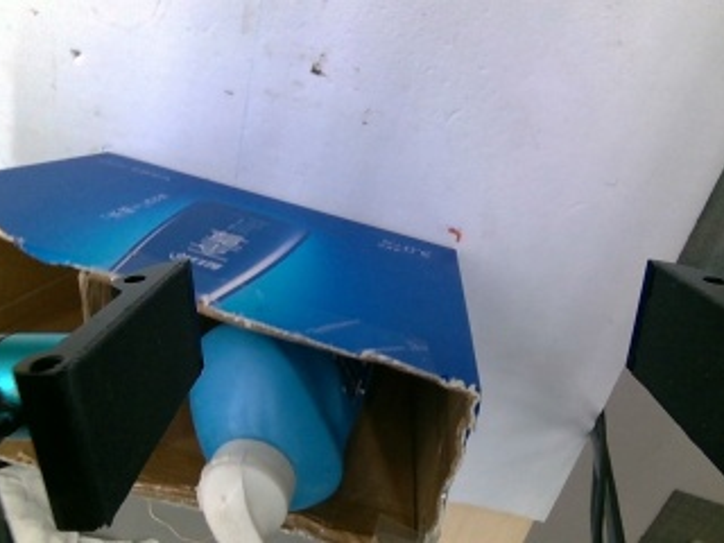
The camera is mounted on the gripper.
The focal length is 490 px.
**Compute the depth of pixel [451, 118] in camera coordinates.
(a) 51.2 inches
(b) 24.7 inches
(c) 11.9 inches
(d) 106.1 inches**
c

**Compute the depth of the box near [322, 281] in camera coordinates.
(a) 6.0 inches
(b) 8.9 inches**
b

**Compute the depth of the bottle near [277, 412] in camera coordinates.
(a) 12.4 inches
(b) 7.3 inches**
b

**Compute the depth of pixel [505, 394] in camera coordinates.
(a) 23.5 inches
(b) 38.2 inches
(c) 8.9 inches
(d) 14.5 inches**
d

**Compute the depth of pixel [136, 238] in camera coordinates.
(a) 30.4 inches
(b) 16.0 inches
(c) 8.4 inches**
c

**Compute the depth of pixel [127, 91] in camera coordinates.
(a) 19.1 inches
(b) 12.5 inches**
b

